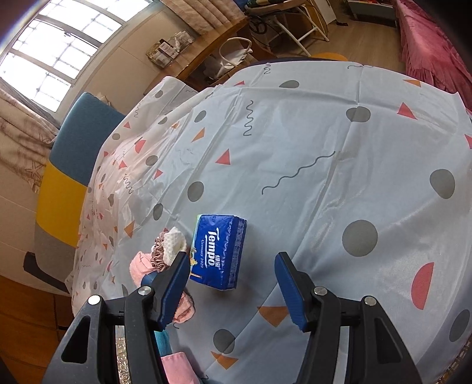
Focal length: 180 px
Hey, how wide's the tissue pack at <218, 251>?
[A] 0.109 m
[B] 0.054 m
[B] 0.054 m

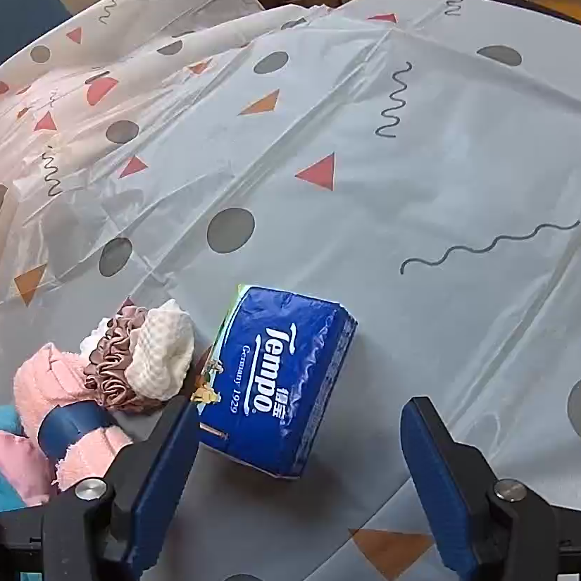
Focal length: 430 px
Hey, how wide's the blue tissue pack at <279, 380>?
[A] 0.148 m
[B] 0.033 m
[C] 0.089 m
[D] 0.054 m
[D] 0.054 m

